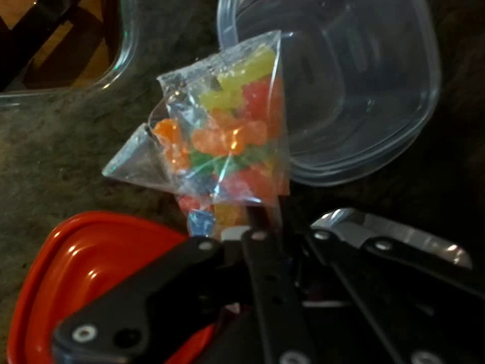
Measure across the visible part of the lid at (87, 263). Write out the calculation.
True size ≈ 13.0 cm
Endpoints: (8, 337), (137, 217)
Size in pixels = √((137 - 8)² + (337 - 217)²) = 176 px
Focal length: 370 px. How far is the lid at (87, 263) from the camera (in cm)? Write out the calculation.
Depth = focal length × true size / size in pixels = 370 × 13.0 / 176 = 27.3 cm
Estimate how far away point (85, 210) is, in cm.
30.2
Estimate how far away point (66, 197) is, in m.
0.298
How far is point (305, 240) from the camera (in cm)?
13.0
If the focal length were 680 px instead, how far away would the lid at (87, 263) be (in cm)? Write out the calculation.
Depth = focal length × true size / size in pixels = 680 × 13.0 / 176 = 50.2 cm
